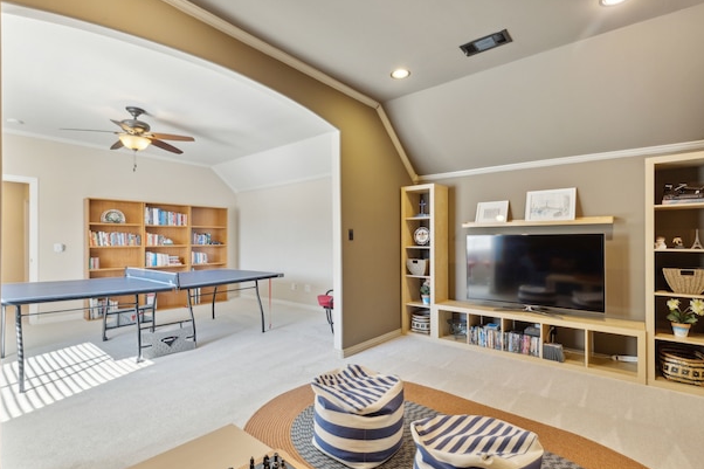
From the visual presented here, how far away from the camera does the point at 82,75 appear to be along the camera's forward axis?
119 inches

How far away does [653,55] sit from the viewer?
2.64 meters

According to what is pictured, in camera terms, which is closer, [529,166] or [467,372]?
[467,372]

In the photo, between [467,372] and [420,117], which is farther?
[420,117]

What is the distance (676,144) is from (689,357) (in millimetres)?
1839

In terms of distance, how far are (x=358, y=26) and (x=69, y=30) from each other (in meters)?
2.07

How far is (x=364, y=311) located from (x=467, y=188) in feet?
6.58

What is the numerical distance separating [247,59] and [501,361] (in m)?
3.55

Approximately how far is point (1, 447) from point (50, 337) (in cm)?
275

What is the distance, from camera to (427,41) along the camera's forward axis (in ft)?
8.72

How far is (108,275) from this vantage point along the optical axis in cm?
538

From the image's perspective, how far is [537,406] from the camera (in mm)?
2467

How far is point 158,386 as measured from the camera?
272 cm

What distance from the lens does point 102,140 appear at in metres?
5.01

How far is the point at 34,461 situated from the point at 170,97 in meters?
3.21

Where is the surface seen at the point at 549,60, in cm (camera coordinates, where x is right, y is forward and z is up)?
(165, 288, 146)

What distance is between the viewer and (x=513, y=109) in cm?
336

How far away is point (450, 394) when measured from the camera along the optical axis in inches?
103

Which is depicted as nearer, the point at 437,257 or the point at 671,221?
the point at 671,221

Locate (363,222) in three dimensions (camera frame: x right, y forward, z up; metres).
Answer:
(0.12, 3.70, 0.13)

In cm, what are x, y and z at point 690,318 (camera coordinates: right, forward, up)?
(270, 276, -67)
